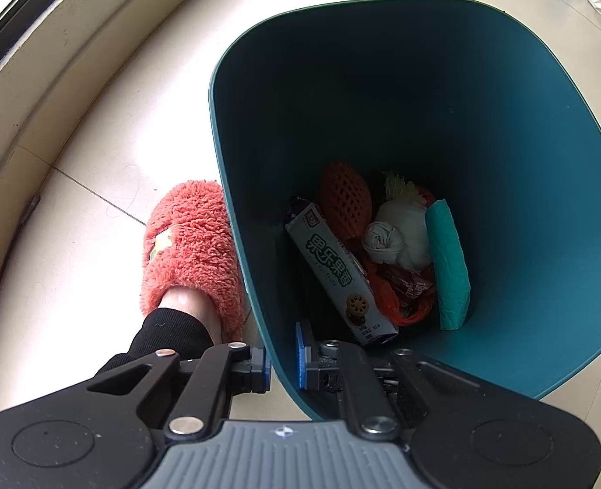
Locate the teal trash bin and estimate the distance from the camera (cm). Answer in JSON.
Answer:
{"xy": [549, 142], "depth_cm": 17.5}

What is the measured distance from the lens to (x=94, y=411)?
0.058 m

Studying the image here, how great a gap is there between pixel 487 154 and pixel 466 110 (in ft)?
0.150

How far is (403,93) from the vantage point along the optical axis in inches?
9.82

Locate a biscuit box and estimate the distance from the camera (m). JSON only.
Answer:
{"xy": [337, 269], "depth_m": 0.358}

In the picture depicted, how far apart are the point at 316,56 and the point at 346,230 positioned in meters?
0.190

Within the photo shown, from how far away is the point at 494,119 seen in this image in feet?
0.726

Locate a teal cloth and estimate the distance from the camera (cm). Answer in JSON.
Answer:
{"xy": [448, 260], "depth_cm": 31.4}

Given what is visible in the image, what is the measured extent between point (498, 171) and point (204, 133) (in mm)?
416

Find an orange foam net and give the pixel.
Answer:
(346, 199)

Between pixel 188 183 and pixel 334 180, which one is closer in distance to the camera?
pixel 334 180

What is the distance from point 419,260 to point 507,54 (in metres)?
0.241

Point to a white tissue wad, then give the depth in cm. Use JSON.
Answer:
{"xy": [396, 236], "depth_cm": 34.3}

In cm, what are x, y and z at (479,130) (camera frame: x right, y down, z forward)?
(16.0, -10.1, 24.7)

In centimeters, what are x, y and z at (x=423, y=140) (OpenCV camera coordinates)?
(12.9, -10.8, 31.5)

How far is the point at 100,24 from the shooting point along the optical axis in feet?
1.421

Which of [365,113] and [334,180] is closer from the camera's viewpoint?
[365,113]

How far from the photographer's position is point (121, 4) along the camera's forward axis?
443 millimetres

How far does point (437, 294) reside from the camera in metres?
0.337

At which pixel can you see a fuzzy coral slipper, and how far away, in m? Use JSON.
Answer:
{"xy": [192, 256], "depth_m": 0.346}

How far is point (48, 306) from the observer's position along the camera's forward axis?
0.427 meters

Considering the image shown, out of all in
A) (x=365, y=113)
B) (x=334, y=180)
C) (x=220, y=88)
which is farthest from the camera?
(x=334, y=180)

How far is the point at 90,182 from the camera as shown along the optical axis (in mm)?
475
